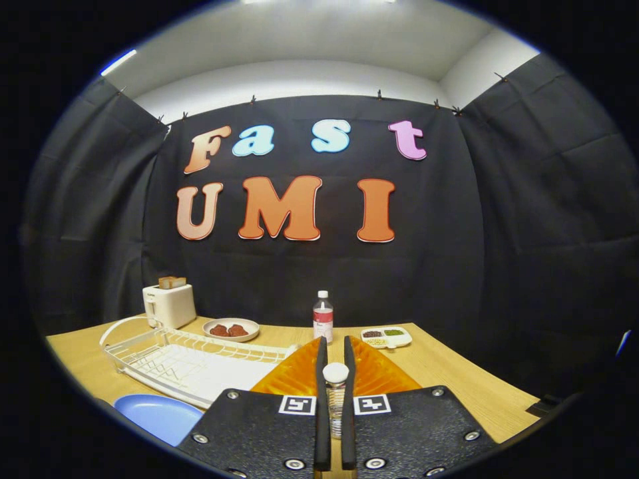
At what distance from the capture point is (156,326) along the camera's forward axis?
1.780 feet

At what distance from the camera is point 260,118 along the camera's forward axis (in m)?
0.98

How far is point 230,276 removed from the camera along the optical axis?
2.873 ft

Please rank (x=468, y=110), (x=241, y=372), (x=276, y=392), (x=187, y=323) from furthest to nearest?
(x=468, y=110) → (x=187, y=323) → (x=241, y=372) → (x=276, y=392)

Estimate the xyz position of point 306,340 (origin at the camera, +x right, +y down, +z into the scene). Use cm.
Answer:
(-4.4, 35.4, 60.4)

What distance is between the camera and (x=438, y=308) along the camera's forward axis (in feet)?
2.48

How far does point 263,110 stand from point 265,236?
0.83 meters

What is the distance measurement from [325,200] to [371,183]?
8.25 inches

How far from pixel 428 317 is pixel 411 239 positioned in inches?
14.93

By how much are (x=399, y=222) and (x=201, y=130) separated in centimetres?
126.1

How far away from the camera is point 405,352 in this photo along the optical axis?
0.47m

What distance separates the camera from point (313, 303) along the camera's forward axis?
82.1cm

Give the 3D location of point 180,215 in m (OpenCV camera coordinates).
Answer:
(-0.715, -0.149, 0.947)

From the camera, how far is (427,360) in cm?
39.7

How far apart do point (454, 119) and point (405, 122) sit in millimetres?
310

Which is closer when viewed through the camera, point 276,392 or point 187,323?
point 276,392

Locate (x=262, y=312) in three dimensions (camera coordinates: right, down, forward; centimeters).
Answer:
(-24.0, 34.4, 83.9)

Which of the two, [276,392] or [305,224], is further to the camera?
[305,224]

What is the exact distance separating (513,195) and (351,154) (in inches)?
29.26

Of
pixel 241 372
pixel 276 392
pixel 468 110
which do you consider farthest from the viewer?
pixel 468 110

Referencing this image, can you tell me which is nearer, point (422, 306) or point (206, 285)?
point (422, 306)

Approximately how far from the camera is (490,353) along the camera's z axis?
588mm

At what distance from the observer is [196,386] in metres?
0.29
